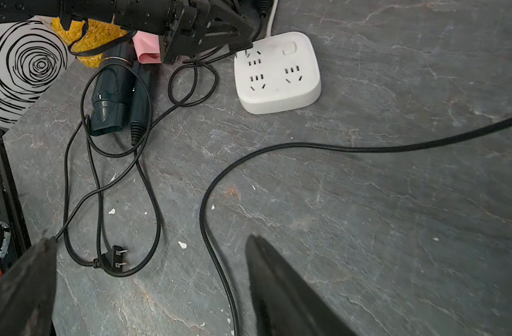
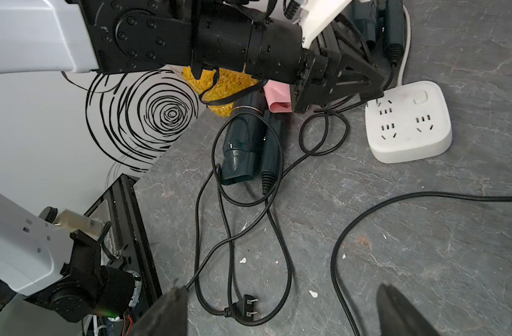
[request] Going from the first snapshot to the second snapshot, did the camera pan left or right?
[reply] Left.
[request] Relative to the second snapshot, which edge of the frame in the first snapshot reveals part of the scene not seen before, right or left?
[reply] Right.
